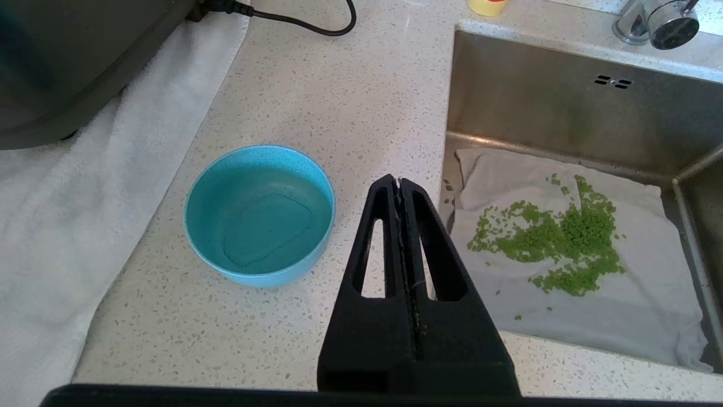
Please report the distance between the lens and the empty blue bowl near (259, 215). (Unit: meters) That's 0.314 meters.
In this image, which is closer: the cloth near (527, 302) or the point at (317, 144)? Looks like the point at (317, 144).
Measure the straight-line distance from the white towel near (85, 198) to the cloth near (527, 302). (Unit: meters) The distance is about 0.535 meters.
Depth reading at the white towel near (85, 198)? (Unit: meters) Maybe 0.313 meters.
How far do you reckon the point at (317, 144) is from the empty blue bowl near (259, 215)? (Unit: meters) Estimated: 0.097 meters.
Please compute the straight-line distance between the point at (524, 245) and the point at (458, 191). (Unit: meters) They're about 0.130 meters apart.
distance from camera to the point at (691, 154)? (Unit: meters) Approximately 0.618 meters.
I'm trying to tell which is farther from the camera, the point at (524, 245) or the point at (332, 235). The point at (524, 245), it's more distant.
